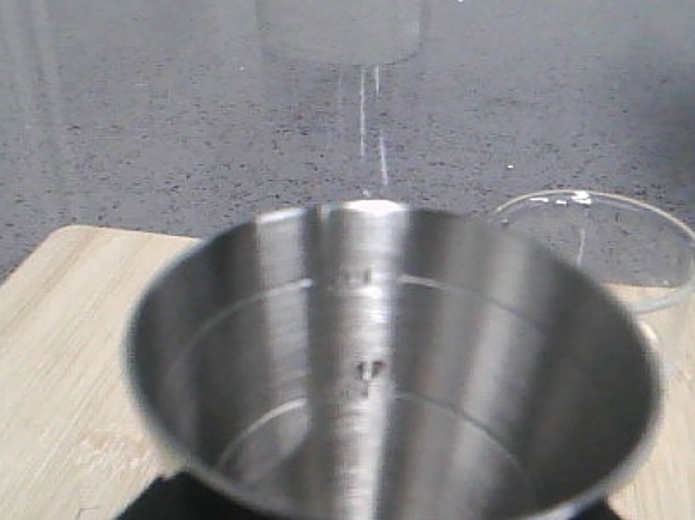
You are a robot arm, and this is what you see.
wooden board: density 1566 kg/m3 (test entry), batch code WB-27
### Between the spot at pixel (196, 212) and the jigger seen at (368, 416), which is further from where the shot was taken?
The spot at pixel (196, 212) is further away.

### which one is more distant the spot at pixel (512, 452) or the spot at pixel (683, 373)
The spot at pixel (683, 373) is the more distant one.

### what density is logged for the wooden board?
The wooden board's logged density is 1566 kg/m3.

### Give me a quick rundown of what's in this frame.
A shiny metal cup with measuring lines inside fills the foreground, above a light wooden board. A clear glass with a round rim sits behind it on the right. The background is a speckled grey surface with some reflections.

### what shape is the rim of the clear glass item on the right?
Round

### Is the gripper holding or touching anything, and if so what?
Apparently a metal cup

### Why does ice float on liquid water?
Ice is less dense than liquid water because its molecules spread out into an open crystal structure when it freezes.

